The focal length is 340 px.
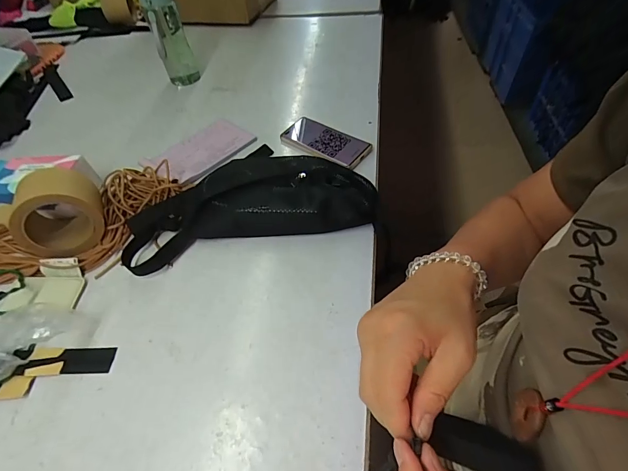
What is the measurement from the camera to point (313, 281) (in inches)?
18.11

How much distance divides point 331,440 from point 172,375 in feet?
0.64

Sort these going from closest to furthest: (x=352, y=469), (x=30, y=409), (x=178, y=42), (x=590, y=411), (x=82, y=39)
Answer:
(x=590, y=411) → (x=352, y=469) → (x=30, y=409) → (x=178, y=42) → (x=82, y=39)

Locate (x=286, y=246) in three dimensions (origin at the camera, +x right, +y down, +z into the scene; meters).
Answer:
(-0.041, 0.016, 0.503)

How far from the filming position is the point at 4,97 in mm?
754

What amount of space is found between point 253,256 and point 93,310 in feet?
0.73

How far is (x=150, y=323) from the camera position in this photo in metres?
0.44

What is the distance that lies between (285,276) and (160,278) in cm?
17.8

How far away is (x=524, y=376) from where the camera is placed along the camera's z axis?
0.31 m

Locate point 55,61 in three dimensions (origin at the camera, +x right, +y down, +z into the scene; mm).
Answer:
(-688, -463, 906)

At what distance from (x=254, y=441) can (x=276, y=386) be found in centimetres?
5.6

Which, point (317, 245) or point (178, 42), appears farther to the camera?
point (178, 42)

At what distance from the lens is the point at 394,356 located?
8.35 inches

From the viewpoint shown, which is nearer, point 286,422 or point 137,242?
point 286,422

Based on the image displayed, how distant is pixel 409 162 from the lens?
1.89 meters

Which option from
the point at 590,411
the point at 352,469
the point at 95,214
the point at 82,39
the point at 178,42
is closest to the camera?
the point at 590,411

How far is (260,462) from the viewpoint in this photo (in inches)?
13.30

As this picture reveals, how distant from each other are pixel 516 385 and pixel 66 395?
1.563 ft

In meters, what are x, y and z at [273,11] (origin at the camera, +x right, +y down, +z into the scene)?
(-0.119, -0.659, 1.003)

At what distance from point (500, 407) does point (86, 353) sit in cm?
46.2

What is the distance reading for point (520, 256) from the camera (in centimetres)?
33.4

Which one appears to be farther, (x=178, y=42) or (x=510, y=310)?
(x=178, y=42)

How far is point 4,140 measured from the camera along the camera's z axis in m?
0.69
